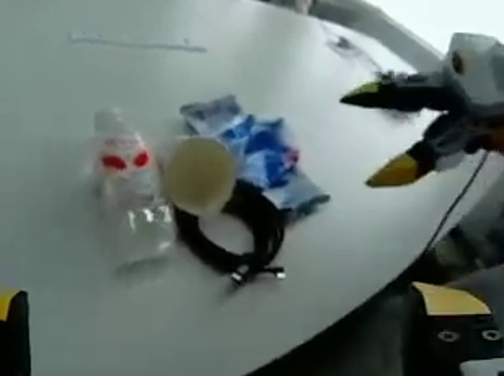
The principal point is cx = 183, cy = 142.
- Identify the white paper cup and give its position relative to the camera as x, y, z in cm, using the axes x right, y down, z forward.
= (-0.4, 2.4, 31.3)
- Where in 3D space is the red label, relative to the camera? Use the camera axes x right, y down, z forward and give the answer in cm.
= (-8.3, 1.2, 30.5)
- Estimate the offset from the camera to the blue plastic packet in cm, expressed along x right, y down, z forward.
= (7.7, 1.1, 44.5)
